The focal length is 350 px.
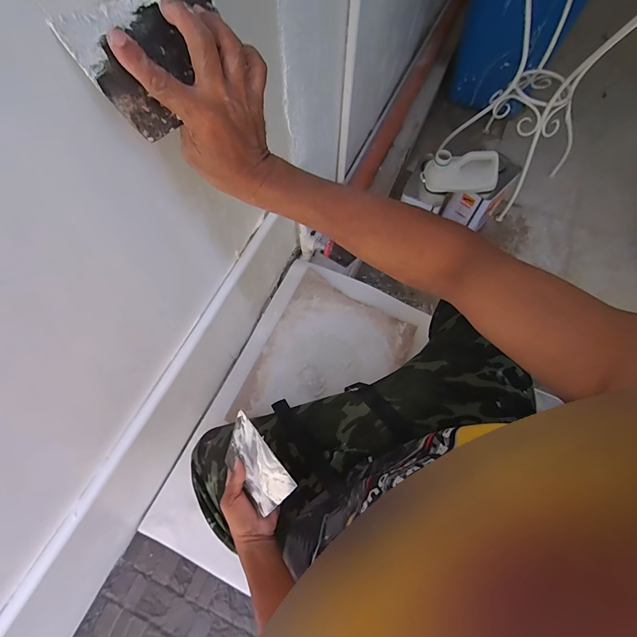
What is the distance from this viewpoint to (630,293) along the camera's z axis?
3.705 feet

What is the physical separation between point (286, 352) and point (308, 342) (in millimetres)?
68

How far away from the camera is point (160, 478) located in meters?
0.757

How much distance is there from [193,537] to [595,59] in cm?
146.4

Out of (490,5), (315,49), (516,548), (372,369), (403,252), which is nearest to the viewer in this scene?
(516,548)

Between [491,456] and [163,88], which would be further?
[163,88]

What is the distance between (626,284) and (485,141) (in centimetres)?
71.0

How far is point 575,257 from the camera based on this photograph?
1149 millimetres

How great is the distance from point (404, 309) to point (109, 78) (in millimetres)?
747

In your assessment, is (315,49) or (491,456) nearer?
(491,456)

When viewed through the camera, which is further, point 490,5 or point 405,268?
point 490,5

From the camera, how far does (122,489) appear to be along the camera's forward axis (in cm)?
70.7

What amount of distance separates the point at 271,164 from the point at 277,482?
0.420 metres

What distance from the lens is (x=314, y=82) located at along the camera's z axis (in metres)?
0.643

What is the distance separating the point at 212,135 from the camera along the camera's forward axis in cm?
31.7

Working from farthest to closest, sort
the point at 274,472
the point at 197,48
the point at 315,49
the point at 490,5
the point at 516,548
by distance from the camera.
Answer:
the point at 490,5 > the point at 315,49 > the point at 274,472 > the point at 197,48 > the point at 516,548

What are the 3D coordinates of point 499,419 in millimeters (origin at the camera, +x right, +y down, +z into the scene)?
(289, 161, 563)

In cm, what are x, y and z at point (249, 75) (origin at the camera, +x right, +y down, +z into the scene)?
(-6.4, -22.6, 32.9)

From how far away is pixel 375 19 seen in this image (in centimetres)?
84.7

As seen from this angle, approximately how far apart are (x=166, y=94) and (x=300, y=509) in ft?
1.864

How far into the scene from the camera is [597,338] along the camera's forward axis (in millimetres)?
261

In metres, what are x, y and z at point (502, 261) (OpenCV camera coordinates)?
(0.184, -0.057, 0.352)

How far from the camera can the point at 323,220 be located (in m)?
0.374
